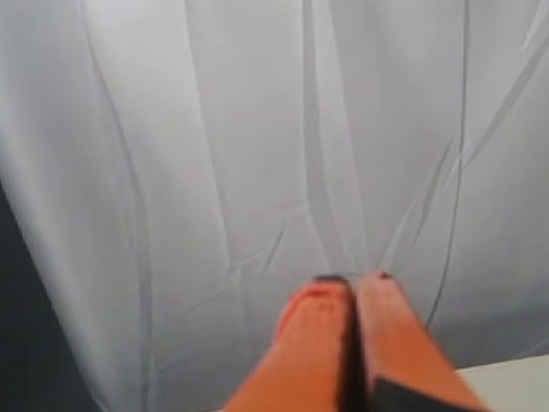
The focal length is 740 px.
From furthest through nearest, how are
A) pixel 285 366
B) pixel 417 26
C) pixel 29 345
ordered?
1. pixel 29 345
2. pixel 417 26
3. pixel 285 366

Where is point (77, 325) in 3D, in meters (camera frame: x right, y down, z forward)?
(-0.200, 0.120, 0.806)

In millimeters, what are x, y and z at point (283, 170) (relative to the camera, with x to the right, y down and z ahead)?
(9, -37, 781)

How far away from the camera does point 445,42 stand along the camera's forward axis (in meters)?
0.751

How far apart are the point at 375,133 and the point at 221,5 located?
206 millimetres

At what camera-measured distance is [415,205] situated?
31.64 inches

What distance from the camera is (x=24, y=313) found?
1131 mm

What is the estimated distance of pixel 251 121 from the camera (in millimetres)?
762

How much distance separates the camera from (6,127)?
74.9 cm

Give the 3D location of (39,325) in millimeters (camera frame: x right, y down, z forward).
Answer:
(-333, 168, 1133)

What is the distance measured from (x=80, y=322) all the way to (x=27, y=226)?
4.46 inches

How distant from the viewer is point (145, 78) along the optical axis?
74.1cm

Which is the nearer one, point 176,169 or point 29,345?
point 176,169

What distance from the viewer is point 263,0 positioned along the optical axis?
2.375 ft

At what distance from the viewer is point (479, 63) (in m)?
0.760

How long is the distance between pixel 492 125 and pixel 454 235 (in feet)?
0.425

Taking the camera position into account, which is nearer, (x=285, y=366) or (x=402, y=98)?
(x=285, y=366)

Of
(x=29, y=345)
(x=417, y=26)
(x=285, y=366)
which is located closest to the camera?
(x=285, y=366)

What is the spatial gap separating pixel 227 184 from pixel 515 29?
344 mm

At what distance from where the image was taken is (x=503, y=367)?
2.523 feet

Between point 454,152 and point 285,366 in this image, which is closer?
point 285,366

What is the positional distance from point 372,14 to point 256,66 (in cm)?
13.0

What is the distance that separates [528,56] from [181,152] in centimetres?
38.0
